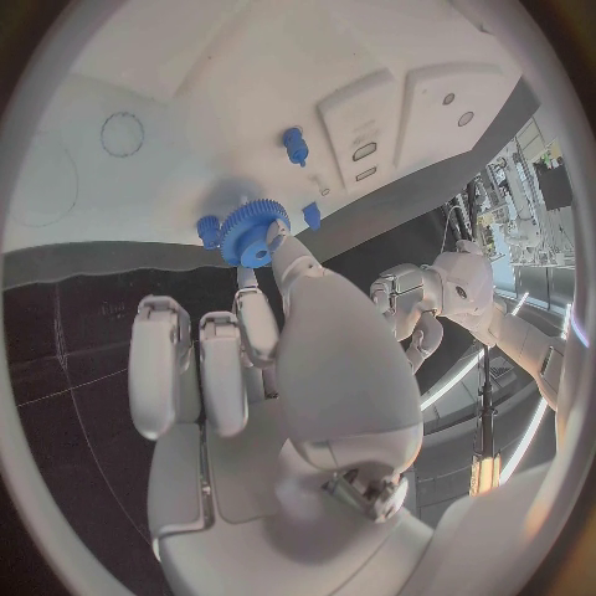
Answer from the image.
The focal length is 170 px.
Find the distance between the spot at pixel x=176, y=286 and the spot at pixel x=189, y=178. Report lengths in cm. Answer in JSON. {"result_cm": 63.1}
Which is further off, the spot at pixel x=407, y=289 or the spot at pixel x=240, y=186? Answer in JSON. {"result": "spot at pixel x=407, y=289"}
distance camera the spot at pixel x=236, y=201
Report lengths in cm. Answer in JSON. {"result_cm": 14.0}
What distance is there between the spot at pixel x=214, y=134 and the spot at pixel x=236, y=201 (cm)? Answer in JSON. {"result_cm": 6.8}
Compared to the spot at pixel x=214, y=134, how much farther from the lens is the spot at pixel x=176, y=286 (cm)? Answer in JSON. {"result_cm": 50.9}
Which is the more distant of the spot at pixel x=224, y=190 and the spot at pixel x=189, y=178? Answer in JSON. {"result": "spot at pixel x=224, y=190"}
